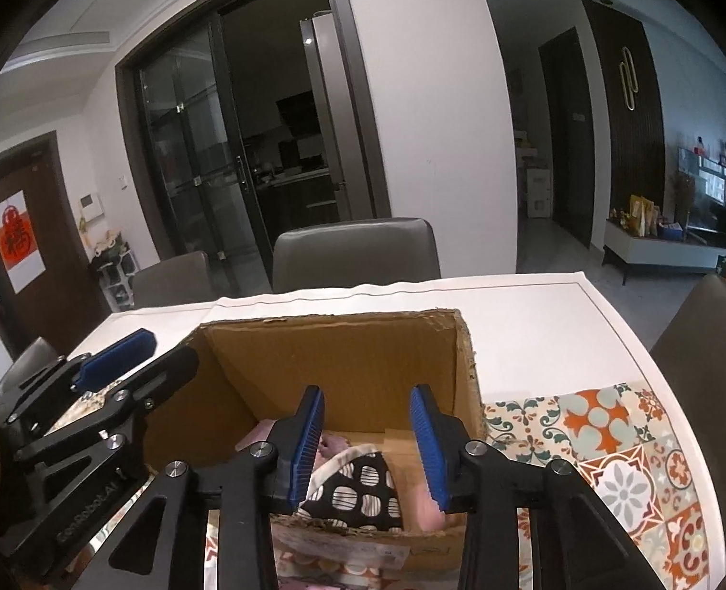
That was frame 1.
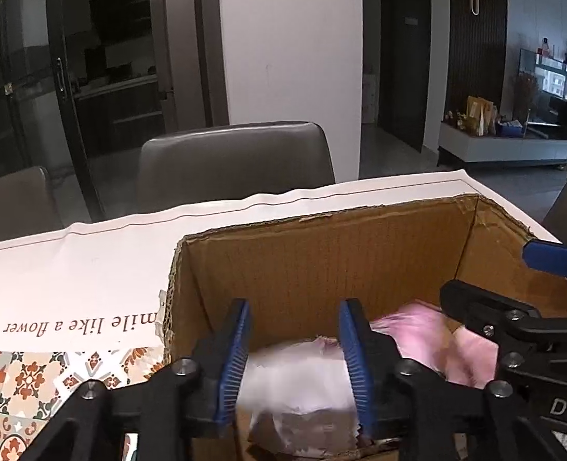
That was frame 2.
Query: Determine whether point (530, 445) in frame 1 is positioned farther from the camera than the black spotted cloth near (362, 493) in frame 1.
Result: Yes
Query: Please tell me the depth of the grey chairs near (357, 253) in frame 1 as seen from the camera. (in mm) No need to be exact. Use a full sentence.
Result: From where the picture was taken, the grey chairs near (357, 253) in frame 1 is about 600 mm away.
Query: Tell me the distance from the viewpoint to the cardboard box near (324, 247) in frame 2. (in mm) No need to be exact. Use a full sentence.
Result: Relative to the camera, the cardboard box near (324, 247) in frame 2 sits at a depth of 217 mm.
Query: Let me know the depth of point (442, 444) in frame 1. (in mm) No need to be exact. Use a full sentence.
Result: The distance between the camera and point (442, 444) in frame 1 comes out to 78 mm.
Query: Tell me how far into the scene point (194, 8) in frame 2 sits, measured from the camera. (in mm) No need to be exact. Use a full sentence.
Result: The range from the camera to point (194, 8) in frame 2 is 1045 mm.
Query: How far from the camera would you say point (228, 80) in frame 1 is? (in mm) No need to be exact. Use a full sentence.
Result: The range from the camera to point (228, 80) in frame 1 is 1126 mm.
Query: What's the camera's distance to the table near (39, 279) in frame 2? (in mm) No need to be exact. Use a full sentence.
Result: The distance from the camera to the table near (39, 279) in frame 2 is 389 mm.
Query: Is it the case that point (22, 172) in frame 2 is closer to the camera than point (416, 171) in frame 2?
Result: Yes
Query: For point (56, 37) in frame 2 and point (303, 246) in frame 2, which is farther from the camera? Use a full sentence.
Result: Between point (303, 246) in frame 2 and point (56, 37) in frame 2, the one that lies farther from the camera is point (56, 37) in frame 2.
